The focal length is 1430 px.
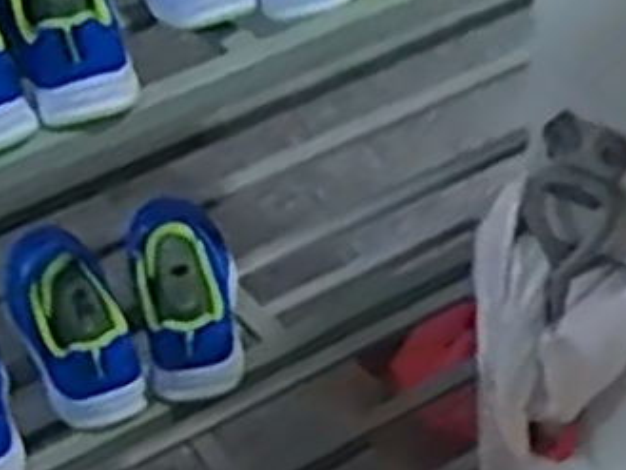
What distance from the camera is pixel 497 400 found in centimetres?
40.8

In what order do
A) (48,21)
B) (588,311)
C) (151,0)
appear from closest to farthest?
(588,311) → (48,21) → (151,0)

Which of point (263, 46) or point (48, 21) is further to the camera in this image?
point (263, 46)

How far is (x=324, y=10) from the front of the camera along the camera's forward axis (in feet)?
2.975

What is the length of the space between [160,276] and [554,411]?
1.866 ft

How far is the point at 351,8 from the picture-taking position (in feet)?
3.018

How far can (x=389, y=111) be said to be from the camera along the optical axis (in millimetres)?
1181

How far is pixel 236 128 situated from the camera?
1.191 metres

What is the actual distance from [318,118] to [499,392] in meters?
0.782

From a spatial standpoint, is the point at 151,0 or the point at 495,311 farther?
the point at 151,0

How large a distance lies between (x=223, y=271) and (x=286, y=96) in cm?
20.3

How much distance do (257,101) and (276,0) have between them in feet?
0.966

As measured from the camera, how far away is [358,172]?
1199mm

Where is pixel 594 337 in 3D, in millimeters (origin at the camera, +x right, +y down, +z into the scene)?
(75, 27, 383)

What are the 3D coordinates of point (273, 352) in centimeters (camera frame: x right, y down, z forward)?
(-2.8, 8.4, 101.5)

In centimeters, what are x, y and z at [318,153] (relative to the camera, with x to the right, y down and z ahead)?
(0.4, -6.7, 118.8)

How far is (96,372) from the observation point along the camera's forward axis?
0.935 meters

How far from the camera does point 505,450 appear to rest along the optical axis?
1.391 ft

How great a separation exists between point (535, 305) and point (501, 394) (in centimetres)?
3.3

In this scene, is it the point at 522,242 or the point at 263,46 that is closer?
the point at 522,242

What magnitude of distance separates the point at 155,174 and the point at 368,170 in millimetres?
176

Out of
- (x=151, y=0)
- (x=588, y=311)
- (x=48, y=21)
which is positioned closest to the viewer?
(x=588, y=311)

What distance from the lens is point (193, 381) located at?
957 mm
